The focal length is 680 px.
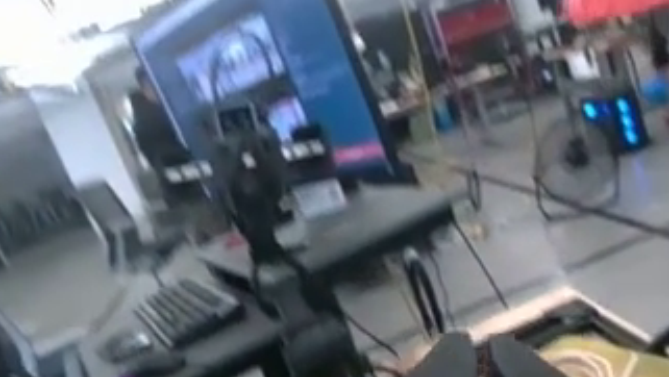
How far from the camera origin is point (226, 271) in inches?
61.68

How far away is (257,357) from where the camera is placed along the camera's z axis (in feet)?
3.85

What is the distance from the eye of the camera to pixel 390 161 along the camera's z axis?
114.1 cm

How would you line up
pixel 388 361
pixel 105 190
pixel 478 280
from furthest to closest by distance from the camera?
1. pixel 105 190
2. pixel 478 280
3. pixel 388 361

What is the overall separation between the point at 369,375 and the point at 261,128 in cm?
39.7

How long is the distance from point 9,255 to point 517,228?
3.38 metres

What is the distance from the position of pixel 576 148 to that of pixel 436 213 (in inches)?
147.60

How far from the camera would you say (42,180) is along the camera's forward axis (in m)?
4.64

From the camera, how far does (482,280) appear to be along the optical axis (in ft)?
12.66

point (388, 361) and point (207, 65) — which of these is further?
point (207, 65)

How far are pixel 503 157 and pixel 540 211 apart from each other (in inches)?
36.80

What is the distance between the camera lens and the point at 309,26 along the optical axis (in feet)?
3.72

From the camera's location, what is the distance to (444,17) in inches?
205.09

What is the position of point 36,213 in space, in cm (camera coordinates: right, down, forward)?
(-191.9, 17.7, 467.6)

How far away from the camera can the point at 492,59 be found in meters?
5.30

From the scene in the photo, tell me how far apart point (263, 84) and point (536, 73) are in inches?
176.76

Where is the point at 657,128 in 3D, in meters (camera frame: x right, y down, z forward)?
(2.697, -0.512, 5.431)

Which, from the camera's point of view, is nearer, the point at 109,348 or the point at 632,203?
the point at 109,348

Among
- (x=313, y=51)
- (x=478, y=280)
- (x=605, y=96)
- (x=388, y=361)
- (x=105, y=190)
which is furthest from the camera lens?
(x=605, y=96)

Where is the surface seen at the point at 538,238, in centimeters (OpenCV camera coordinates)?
(131.7, 32.1, 423.6)

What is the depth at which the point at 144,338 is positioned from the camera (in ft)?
4.36

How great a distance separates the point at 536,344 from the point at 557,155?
4.16 m
